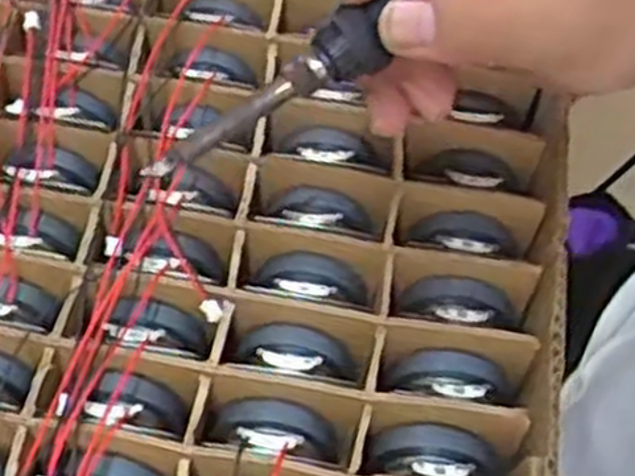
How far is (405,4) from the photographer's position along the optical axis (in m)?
0.302

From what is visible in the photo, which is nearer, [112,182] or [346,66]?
[346,66]

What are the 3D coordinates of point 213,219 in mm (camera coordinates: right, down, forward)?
(-39, -7, 378)

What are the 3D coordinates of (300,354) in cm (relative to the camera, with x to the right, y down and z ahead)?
(-0.6, 4.1, 36.8)

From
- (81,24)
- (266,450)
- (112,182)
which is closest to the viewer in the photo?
(266,450)

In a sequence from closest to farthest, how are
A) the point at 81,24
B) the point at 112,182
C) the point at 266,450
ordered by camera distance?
the point at 266,450, the point at 112,182, the point at 81,24

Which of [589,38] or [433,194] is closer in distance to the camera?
[589,38]

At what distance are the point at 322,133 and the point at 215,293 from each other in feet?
0.275

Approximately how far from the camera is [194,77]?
1.357ft

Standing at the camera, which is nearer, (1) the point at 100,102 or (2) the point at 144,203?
(2) the point at 144,203

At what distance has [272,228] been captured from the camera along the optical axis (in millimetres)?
379

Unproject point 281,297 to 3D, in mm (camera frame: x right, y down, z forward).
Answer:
(-13, 21, 366)

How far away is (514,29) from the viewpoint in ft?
0.991

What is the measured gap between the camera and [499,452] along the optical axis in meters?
0.353

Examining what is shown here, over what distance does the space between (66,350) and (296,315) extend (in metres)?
0.081

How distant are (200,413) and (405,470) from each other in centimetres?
7.1

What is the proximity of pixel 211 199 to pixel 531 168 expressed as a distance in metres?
0.126

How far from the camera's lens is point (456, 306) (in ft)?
1.235

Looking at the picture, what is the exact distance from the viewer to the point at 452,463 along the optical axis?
0.351m

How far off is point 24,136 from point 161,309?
0.091 metres

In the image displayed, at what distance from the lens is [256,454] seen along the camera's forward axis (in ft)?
1.134

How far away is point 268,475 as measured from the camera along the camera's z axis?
345 mm

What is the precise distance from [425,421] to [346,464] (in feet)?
0.102
